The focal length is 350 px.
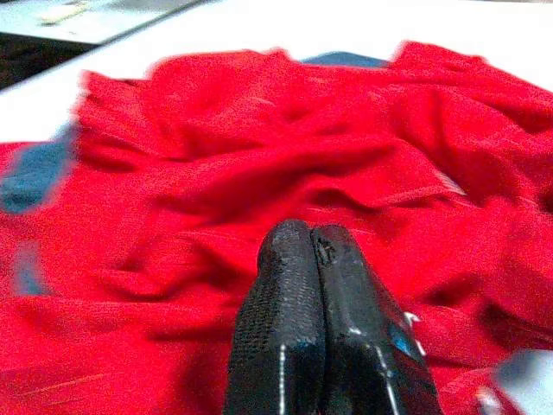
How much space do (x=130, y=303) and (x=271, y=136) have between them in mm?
94

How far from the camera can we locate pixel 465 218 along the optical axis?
0.139 meters

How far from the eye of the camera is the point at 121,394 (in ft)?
0.366

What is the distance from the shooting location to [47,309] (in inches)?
5.37

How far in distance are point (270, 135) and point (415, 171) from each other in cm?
6.8

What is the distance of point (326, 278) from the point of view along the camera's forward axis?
0.222ft

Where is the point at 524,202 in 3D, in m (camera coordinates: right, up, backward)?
(0.100, 0.002, -0.141)

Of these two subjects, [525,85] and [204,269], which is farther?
[525,85]

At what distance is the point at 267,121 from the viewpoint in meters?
0.171

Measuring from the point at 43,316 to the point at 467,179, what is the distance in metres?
0.193

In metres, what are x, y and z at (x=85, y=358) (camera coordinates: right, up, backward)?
(-0.068, -0.053, -0.123)

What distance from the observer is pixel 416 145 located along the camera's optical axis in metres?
0.185

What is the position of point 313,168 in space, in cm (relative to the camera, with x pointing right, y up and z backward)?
(1.5, 1.8, -15.8)

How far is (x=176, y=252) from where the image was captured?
14.0 cm

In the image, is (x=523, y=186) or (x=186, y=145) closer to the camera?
(x=523, y=186)

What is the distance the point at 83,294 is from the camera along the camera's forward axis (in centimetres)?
14.2

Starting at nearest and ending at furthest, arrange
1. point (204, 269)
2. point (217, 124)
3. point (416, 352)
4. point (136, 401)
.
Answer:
point (416, 352), point (136, 401), point (204, 269), point (217, 124)

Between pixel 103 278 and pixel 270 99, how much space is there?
0.372 ft

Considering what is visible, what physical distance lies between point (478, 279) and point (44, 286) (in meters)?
0.175

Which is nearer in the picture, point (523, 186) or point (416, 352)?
point (416, 352)

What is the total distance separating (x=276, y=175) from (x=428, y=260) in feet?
0.231

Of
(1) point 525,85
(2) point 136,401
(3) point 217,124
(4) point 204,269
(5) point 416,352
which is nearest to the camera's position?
(5) point 416,352

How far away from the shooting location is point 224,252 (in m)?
0.138
